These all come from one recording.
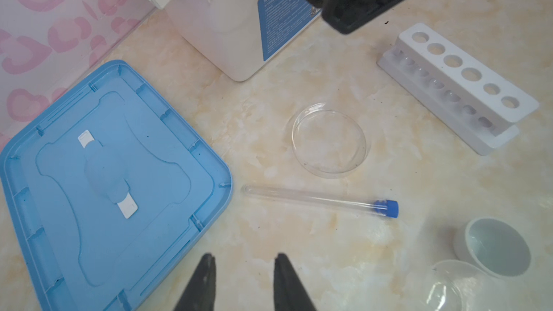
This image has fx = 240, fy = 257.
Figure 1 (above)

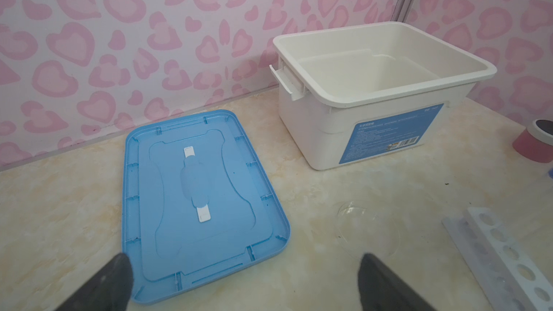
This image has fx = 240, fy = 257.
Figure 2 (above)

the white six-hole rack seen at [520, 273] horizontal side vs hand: Right
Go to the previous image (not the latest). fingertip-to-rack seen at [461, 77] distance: 30.0 cm
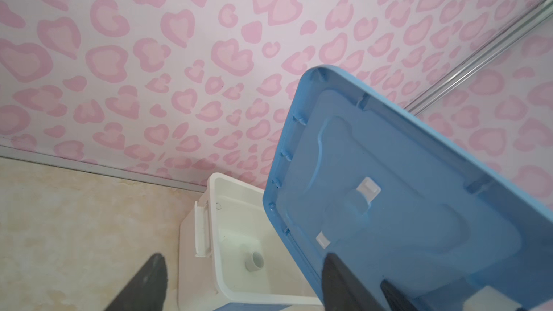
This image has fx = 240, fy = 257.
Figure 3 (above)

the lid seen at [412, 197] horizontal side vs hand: Right
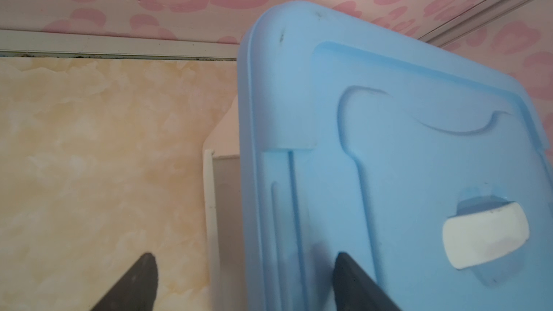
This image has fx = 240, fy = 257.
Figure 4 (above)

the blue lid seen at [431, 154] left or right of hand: Right
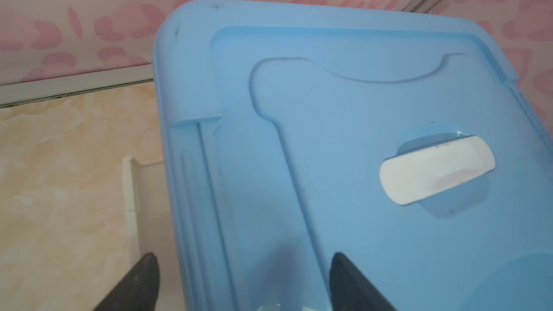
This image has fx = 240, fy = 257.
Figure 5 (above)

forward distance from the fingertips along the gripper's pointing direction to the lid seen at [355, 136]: 6.1 cm
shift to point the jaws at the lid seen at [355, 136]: 6.7 cm right, then 2.0 cm up
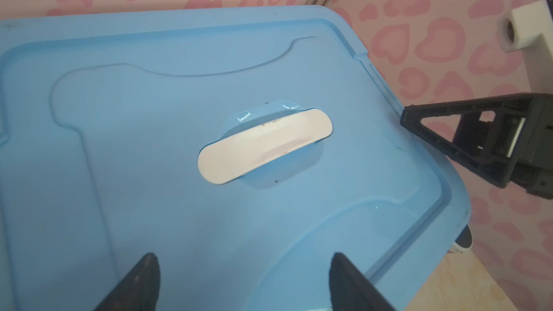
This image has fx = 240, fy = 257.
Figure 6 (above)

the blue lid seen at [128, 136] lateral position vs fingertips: 6.2 cm left
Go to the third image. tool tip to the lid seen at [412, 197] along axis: 11.5 cm
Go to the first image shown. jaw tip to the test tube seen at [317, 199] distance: 20.4 cm
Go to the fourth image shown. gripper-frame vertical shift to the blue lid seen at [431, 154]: 0.4 cm up
